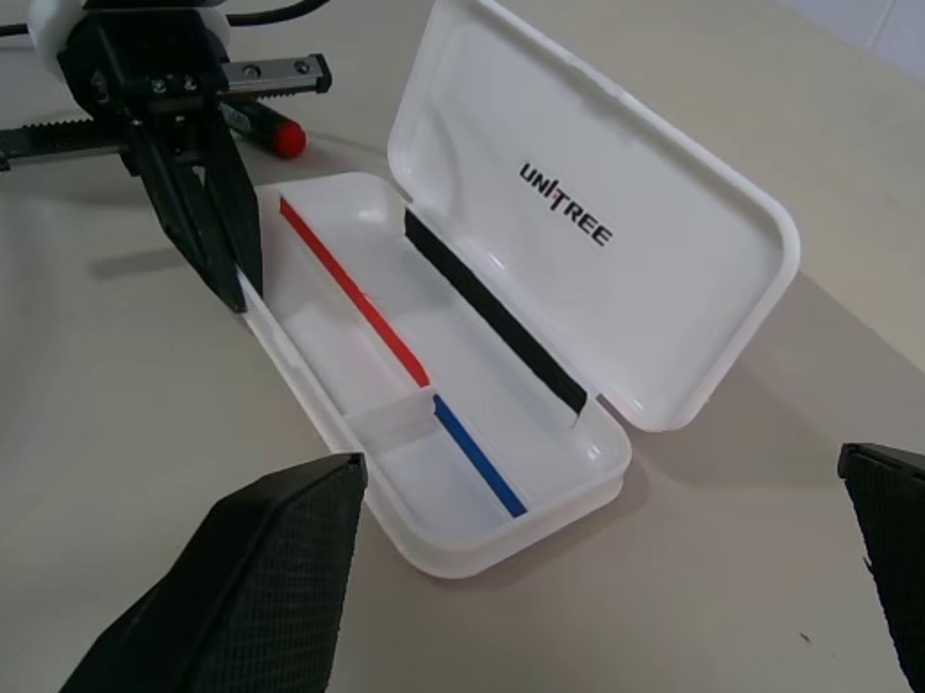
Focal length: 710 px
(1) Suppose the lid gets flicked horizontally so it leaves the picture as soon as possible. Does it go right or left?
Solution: right
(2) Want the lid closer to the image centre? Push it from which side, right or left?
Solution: right
